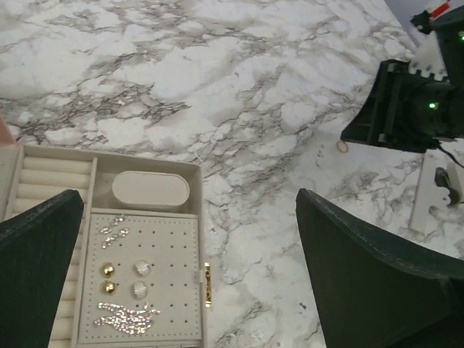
Tell me the sideways offset of the gold stud at (x=107, y=268) relative to the end effector.
a. right 7.3 cm b. left 7.3 cm
b
How far ahead, along the approach direction, is the gold stud at (x=107, y=268) from the gripper fingers?
a. 3.6 cm b. 1.9 cm
a
